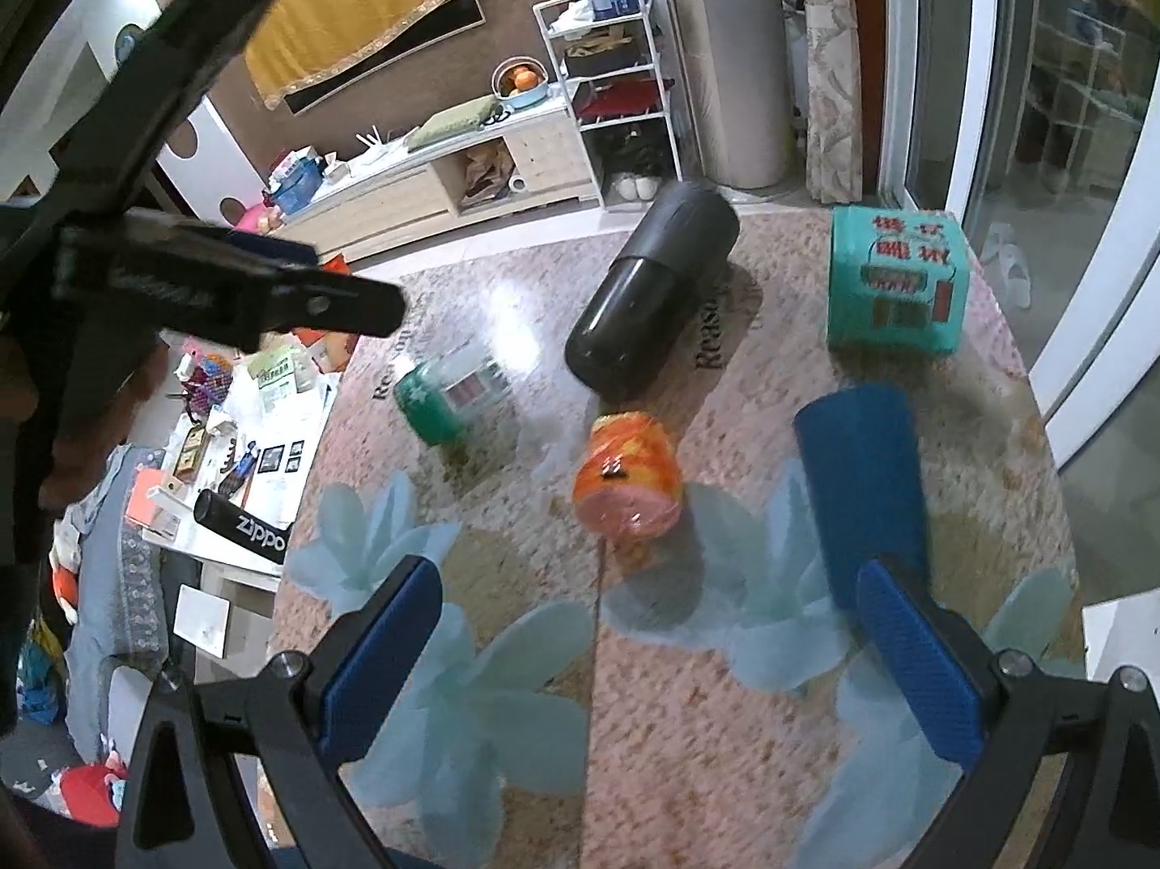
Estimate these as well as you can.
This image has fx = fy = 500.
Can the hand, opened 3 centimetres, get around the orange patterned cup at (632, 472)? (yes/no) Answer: No
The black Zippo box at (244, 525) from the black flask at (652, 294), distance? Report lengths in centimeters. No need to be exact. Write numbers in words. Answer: Seventy-eight centimetres
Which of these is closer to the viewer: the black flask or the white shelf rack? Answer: The black flask
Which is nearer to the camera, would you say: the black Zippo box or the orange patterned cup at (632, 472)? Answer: The orange patterned cup
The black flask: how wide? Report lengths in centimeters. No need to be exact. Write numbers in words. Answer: Seven centimetres
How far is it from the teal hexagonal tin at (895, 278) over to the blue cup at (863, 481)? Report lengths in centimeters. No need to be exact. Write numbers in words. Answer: Thirteen centimetres
